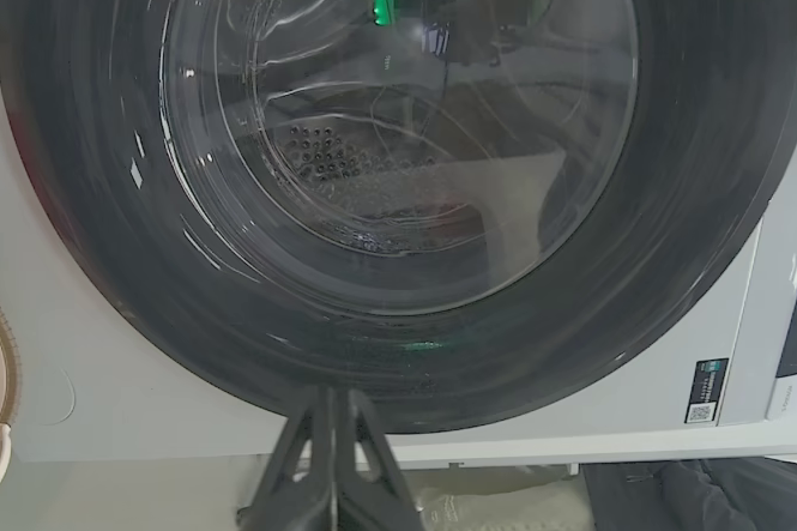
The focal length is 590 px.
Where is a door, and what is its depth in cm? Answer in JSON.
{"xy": [403, 127], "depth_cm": 40.1}
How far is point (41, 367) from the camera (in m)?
0.502
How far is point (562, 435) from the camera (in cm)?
48.3
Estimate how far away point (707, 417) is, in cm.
45.3
